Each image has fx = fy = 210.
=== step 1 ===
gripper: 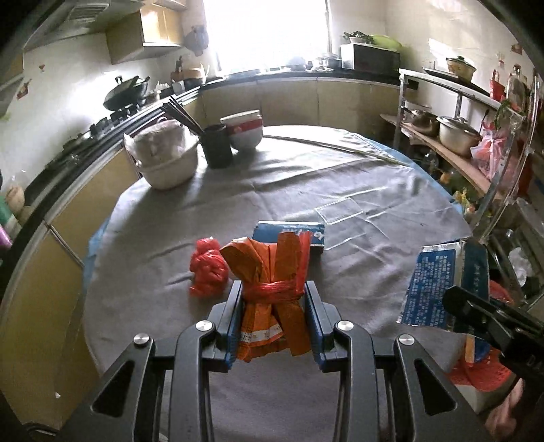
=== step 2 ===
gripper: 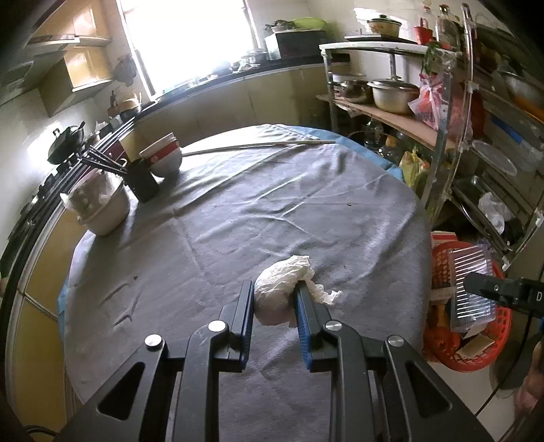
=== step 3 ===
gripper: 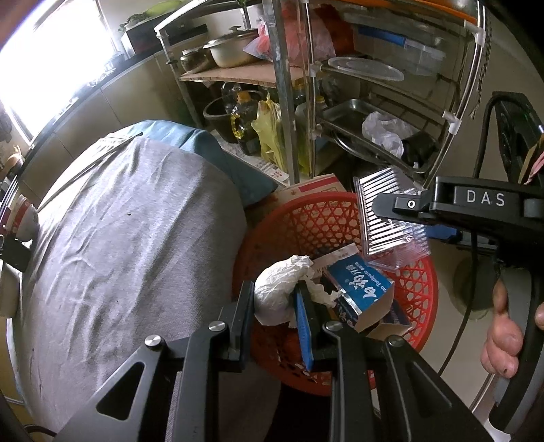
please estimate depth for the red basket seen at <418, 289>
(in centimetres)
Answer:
20.7 centimetres
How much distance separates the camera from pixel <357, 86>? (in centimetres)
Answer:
63.1 centimetres
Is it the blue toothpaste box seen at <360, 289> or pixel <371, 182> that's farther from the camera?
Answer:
The blue toothpaste box seen at <360, 289>
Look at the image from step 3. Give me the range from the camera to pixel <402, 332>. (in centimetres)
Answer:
18.3 centimetres
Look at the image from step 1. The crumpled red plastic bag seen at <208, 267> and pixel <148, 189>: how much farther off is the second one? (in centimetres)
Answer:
24.5 centimetres
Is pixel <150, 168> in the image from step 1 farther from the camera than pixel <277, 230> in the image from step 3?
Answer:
Yes
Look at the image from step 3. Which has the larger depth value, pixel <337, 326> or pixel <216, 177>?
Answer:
Pixel <216, 177>
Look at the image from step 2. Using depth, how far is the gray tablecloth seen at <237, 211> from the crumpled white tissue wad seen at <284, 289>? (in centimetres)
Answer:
27.7 centimetres
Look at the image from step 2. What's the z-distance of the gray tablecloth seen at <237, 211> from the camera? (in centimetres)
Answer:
36.8 centimetres
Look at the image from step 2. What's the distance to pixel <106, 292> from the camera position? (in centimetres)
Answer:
30.4 centimetres
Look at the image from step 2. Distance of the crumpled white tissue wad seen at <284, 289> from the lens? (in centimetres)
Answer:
10.8 centimetres
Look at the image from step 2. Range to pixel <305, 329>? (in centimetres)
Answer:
7.9 centimetres
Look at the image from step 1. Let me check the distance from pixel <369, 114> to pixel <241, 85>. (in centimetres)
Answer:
99.0 centimetres
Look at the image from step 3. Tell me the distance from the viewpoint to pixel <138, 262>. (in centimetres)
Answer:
18.8 centimetres
